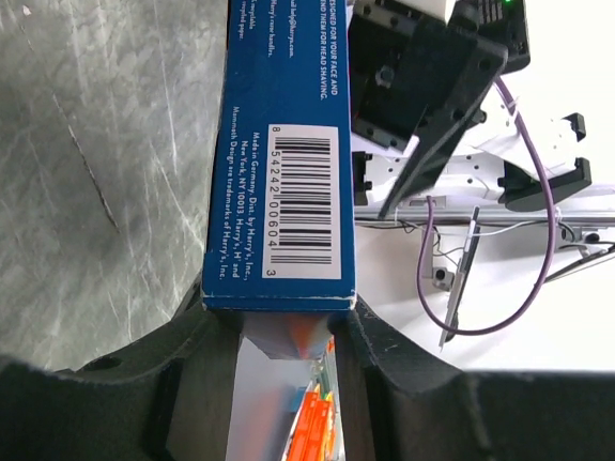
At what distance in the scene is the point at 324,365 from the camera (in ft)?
3.275

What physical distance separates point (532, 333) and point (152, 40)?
1212 mm

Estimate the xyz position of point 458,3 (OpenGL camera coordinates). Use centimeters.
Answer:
(11.7, 17.6, -32.6)

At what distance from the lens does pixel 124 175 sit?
320 mm

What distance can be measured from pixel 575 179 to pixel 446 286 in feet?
2.045

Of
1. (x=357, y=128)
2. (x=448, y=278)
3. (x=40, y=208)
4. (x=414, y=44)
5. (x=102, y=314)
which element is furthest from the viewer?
(x=448, y=278)

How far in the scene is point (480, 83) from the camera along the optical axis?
25.9cm

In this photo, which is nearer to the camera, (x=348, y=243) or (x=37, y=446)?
(x=37, y=446)

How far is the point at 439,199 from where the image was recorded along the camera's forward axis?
1023 millimetres

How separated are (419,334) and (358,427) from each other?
129.5 cm

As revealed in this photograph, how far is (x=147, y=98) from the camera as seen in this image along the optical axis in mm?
349

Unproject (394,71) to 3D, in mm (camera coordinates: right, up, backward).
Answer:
(62, 114, -301)

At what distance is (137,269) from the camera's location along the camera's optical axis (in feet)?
1.101

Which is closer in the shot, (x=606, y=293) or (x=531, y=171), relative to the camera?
(x=531, y=171)

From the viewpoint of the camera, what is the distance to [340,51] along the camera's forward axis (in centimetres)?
11.4

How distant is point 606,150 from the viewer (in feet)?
2.874

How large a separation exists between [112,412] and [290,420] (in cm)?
76.2

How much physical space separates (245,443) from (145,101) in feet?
1.426

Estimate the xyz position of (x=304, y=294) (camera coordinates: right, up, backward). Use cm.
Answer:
(-0.1, -1.4, -9.0)

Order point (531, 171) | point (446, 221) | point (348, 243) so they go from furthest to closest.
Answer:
point (446, 221)
point (531, 171)
point (348, 243)

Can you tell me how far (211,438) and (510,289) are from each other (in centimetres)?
129.1

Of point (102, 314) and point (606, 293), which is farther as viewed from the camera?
point (606, 293)

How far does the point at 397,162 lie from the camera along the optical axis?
0.627 meters
